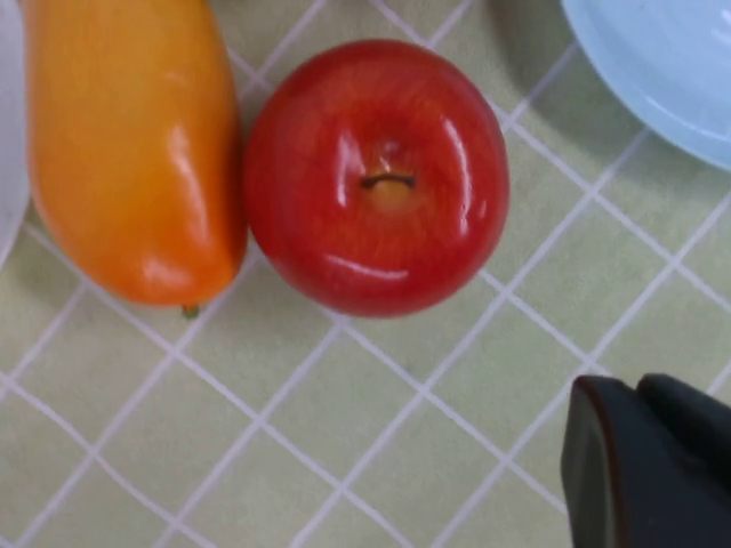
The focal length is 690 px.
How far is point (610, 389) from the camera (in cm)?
10.4
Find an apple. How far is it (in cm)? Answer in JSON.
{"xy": [377, 185], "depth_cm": 18.3}
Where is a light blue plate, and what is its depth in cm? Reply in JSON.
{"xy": [660, 51], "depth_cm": 24.5}
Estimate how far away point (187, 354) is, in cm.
25.3
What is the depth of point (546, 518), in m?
0.257
